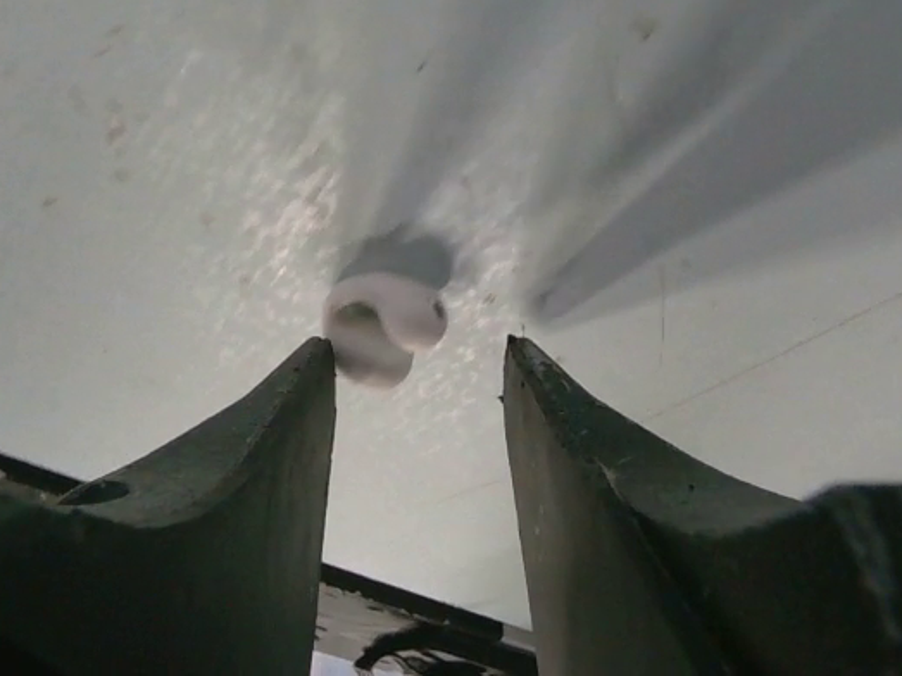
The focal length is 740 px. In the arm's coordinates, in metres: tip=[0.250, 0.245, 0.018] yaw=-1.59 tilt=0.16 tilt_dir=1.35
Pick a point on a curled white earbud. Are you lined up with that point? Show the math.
Curled white earbud: at (382, 309)
Spot straight below the gripper: (419, 348)
Gap right in the picture: about -0.007 m
Gap up in the picture: about 0.009 m
Picture right, in the arm's axes = (cos(yaw), sin(yaw)) = (cos(-1.59), sin(-1.59)) = (-0.019, -1.000)
Picture up, in the arm's axes = (-sin(yaw), cos(yaw)) = (1.000, -0.019)
Move = gap right * picture right + gap up * picture up = -0.007 * (-0.019, -1.000) + 0.009 * (1.000, -0.019) = (0.009, 0.007) m
Target = tip + move = (0.250, 0.245) + (0.009, 0.007) = (0.259, 0.252) m
Length of the move = sqrt(0.009^2 + 0.007^2) = 0.011 m
Lined up (within 0.02 m)? 0.011 < 0.02, so yes
